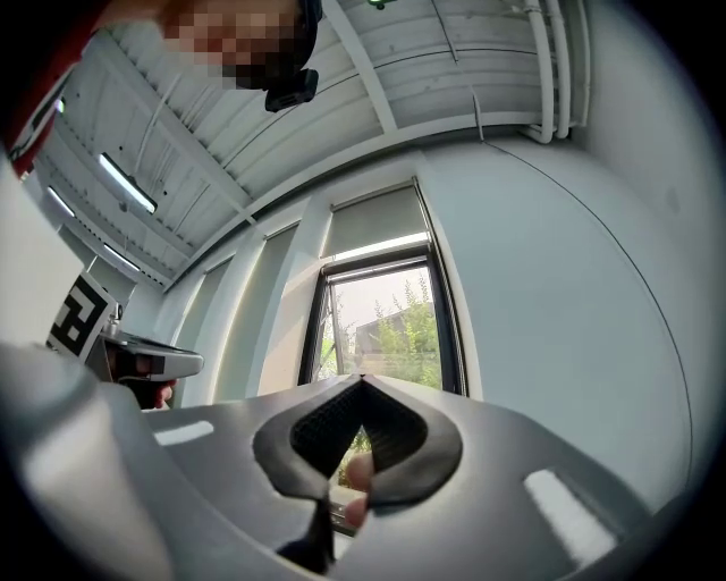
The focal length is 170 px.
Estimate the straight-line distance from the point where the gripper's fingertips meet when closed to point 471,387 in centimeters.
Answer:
53.7

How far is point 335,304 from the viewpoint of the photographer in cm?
117.2

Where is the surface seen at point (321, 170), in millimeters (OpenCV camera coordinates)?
(-338, -1007, 1259)

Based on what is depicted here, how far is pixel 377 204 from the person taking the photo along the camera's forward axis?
122.3 centimetres

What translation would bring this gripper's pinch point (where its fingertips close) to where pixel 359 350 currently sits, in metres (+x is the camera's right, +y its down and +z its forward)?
(-0.011, 0.330, 0.962)

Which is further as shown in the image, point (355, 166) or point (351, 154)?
point (355, 166)

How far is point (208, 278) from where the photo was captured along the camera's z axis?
220.1cm

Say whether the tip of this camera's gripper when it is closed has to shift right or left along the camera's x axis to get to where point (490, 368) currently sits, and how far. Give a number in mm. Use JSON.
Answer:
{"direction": "right", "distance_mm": 318}

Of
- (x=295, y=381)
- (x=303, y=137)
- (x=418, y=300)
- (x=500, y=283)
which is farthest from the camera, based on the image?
(x=303, y=137)

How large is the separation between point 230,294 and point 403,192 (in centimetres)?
166.9

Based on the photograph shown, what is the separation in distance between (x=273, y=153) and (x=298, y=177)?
1.272 ft

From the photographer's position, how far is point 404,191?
3.886 feet

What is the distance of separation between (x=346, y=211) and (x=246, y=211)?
3.904ft

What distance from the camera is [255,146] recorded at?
1.177 meters

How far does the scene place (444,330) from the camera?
2.170 ft

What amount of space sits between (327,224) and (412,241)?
0.722 meters

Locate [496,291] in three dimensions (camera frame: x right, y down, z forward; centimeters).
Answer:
(38.5, 0.2, 42.0)

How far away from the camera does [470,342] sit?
0.440 metres

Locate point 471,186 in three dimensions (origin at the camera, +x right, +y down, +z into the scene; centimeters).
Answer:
(53.0, -50.3, 67.7)

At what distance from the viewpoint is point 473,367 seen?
0.406m

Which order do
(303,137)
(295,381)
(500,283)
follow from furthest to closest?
(303,137) > (295,381) > (500,283)

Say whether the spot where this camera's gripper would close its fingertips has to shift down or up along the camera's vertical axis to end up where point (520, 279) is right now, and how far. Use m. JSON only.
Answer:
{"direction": "up", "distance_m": 0.084}

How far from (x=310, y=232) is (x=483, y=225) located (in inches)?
38.37

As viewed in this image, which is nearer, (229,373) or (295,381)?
(295,381)

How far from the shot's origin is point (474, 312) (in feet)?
1.378

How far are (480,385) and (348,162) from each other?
1697mm

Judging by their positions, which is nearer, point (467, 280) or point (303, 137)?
point (467, 280)
